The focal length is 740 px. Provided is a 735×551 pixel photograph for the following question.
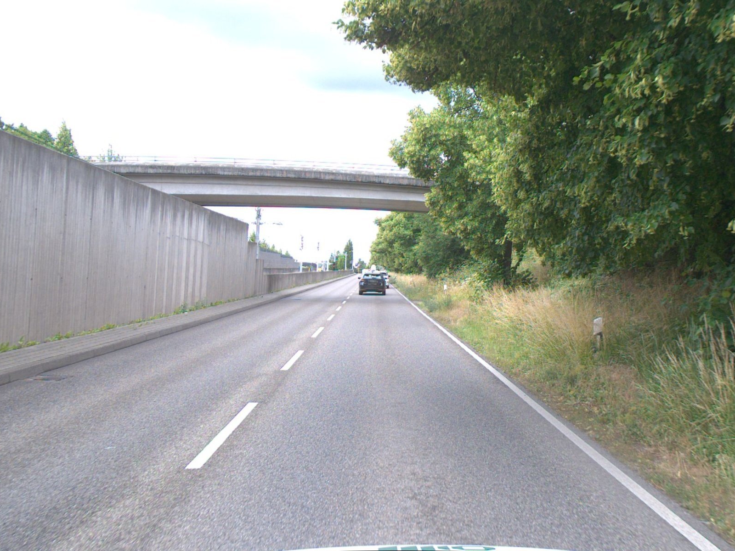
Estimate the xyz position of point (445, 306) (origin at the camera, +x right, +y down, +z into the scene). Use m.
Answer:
(3.05, 1.14, 28.83)

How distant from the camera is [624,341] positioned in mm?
10485

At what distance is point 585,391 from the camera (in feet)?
31.0

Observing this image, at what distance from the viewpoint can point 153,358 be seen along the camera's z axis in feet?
43.7

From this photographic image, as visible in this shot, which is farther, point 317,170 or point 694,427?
point 317,170

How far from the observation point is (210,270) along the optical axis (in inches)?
1050

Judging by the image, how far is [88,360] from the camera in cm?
1271

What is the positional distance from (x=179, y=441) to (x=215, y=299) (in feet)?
69.4

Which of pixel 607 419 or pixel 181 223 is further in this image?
pixel 181 223

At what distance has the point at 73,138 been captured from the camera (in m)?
56.2

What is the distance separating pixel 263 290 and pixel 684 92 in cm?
3429

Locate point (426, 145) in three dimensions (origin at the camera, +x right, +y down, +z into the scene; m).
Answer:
(1.84, -3.90, 23.20)

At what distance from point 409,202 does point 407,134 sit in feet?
52.6

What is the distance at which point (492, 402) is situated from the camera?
8.98 meters

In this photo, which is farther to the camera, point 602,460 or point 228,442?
point 228,442

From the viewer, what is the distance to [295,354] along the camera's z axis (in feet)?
46.6

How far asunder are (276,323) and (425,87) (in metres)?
12.7

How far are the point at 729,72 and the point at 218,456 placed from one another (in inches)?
206

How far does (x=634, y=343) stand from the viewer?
10.5m

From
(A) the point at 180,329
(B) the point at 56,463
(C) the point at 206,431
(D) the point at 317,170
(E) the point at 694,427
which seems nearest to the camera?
(B) the point at 56,463

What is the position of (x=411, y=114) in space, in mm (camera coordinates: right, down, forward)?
(1388, -4821, 23174)

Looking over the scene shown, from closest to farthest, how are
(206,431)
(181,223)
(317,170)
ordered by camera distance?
(206,431), (181,223), (317,170)

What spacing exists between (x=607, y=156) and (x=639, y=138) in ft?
4.18
